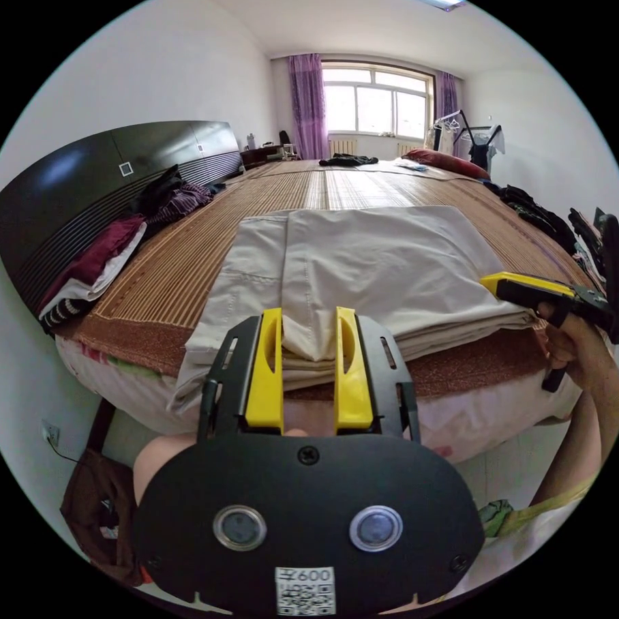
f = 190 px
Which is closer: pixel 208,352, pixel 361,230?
pixel 208,352
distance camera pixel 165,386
19.8 centimetres
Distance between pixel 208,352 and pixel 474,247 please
43.2 centimetres
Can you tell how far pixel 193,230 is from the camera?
50.3 centimetres
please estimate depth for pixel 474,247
26.2 centimetres
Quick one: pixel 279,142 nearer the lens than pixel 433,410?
no
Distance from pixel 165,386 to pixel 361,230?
38.7 centimetres
